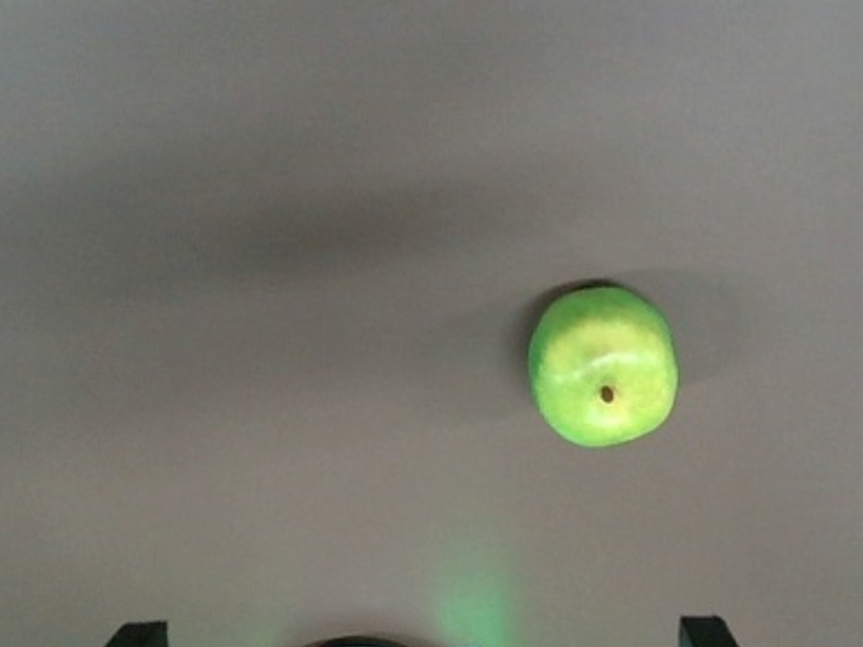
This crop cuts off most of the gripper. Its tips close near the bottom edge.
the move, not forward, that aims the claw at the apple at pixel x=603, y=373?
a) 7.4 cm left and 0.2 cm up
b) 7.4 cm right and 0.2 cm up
b)
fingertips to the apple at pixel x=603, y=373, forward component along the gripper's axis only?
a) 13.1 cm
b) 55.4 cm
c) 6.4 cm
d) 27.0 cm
d)
